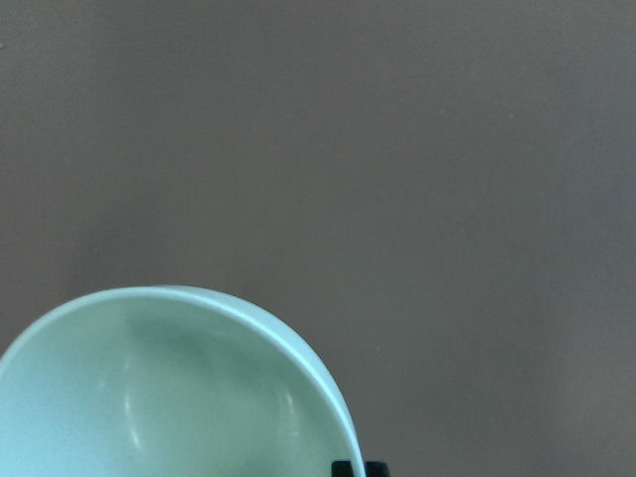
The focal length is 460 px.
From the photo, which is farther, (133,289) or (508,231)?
(508,231)

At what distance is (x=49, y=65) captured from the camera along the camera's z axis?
257 millimetres

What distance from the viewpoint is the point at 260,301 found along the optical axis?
228 mm

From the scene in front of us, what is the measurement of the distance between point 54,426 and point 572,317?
0.704ft

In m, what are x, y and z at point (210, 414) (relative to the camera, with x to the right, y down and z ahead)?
(-0.045, 0.075, 0.192)

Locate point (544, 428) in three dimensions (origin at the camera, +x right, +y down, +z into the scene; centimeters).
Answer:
(9.9, 8.4, 20.1)

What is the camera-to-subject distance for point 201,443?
19.1cm

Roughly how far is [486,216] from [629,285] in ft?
0.211

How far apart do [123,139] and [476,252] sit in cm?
19.0

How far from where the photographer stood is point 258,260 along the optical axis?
9.01 inches

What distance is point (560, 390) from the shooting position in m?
0.199

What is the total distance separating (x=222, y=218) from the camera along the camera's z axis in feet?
0.766

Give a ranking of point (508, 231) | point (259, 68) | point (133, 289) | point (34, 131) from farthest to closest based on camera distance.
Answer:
point (34, 131) → point (259, 68) → point (508, 231) → point (133, 289)

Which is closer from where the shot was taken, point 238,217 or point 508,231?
point 508,231

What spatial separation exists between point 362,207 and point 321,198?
2.0cm

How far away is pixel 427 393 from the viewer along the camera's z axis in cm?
21.1

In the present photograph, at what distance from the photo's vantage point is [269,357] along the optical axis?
7.42 inches

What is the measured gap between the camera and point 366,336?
0.217 metres

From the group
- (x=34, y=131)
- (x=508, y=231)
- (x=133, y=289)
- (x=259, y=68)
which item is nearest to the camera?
(x=133, y=289)

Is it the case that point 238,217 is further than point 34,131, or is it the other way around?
point 34,131

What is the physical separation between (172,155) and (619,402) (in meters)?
0.238

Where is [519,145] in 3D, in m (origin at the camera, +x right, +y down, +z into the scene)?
(0.087, -0.040, 0.199)

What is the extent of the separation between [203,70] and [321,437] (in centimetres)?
18.3
